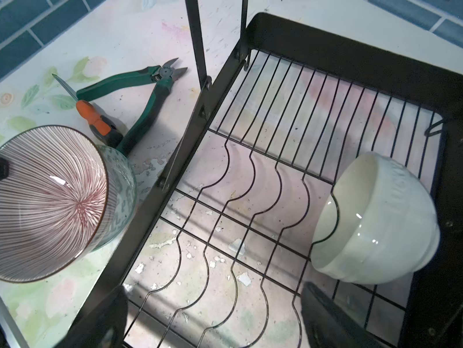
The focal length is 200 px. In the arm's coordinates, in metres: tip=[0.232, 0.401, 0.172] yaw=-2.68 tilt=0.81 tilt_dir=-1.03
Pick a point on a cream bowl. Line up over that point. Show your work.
Cream bowl: pixel (380, 222)
Where the gripper would land: (221, 271)
Offset right in the image ≈ 0.114 m
Offset up in the image ≈ 0.036 m
Image right, in the arm's axes = (cos(yaw), sin(yaw)) = (cos(-2.68), sin(-2.68)) = (-0.895, -0.445)
Image up, in the arm's axes = (-sin(yaw), cos(yaw)) = (0.445, -0.895)
Move = offset right · image right + offset up · image up = 0.114 · (-0.895, -0.445) + 0.036 · (0.445, -0.895) = (-0.086, -0.083) m
New position = tip + move = (0.232, 0.401) + (-0.086, -0.083) = (0.146, 0.318) m
Length of the move = √((-0.086)² + (-0.083)²) = 0.120 m
Lined up to begin with (within 0.02 m)? 0.120 ≥ 0.02, so no
